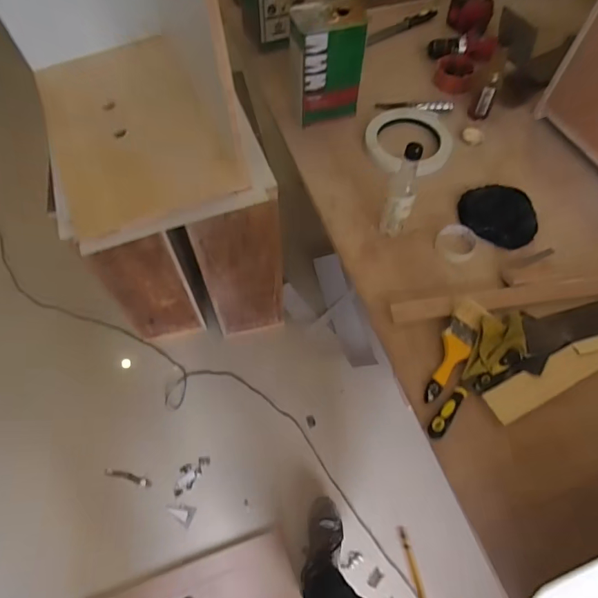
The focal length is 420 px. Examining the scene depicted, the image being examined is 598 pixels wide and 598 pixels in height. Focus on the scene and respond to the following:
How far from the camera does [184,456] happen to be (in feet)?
4.589

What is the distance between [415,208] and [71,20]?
1.081 m

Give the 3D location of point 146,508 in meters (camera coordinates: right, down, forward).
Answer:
(-0.489, 0.672, 1.304)

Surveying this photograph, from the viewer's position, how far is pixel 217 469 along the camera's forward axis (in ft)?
4.547

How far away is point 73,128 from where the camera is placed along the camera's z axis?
104.7 centimetres

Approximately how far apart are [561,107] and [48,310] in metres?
2.032

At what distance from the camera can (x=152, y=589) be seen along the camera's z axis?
45.91 inches

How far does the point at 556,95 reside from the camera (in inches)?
40.34

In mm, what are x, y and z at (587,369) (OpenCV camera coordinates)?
(498, 123, 707)

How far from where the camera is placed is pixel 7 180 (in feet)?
6.233

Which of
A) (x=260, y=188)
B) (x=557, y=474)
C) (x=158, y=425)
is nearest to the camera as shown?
(x=557, y=474)

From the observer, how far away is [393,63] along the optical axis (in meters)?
1.209

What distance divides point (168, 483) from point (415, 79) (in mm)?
1440

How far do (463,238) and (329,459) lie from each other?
35.27 inches

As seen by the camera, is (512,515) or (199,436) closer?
(512,515)

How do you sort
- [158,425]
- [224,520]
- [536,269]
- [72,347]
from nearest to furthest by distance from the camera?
1. [536,269]
2. [224,520]
3. [158,425]
4. [72,347]

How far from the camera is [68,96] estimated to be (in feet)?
3.619

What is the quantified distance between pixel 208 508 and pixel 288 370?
545 mm

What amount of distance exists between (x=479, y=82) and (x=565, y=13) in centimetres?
62.6

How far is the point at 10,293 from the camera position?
1.809 m

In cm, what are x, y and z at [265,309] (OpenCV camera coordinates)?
(-12.0, 4.1, 149.8)

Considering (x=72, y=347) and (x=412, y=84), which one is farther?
(x=72, y=347)

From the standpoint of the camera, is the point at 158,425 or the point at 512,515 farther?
the point at 158,425
